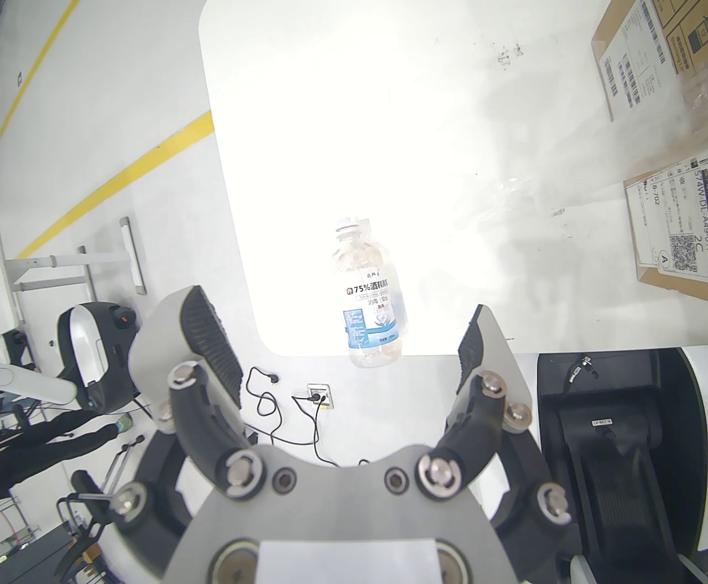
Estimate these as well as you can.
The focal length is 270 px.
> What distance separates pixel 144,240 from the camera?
152.8 centimeters
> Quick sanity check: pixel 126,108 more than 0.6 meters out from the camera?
Yes
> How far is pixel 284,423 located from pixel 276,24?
137.9 centimeters
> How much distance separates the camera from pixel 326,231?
36.7 centimeters
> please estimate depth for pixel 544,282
27.3 centimeters
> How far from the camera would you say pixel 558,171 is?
25.0 centimeters
